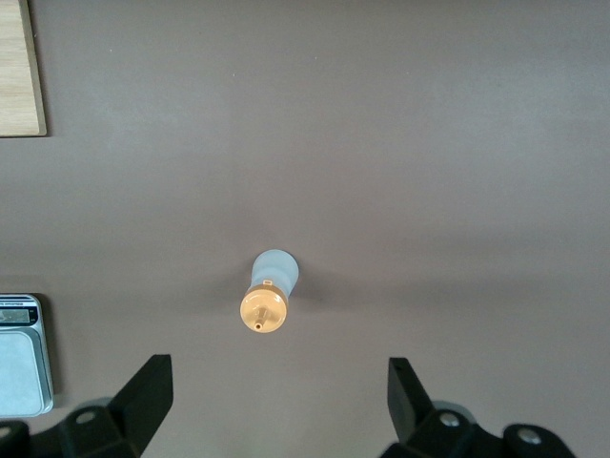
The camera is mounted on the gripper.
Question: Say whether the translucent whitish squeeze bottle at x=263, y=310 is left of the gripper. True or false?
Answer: true

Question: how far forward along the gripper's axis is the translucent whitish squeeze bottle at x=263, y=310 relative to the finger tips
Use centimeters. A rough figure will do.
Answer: 24cm in the pointing direction.

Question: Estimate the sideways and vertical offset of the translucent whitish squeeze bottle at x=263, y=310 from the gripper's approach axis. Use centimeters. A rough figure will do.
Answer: Move the gripper 4cm left and 6cm down.

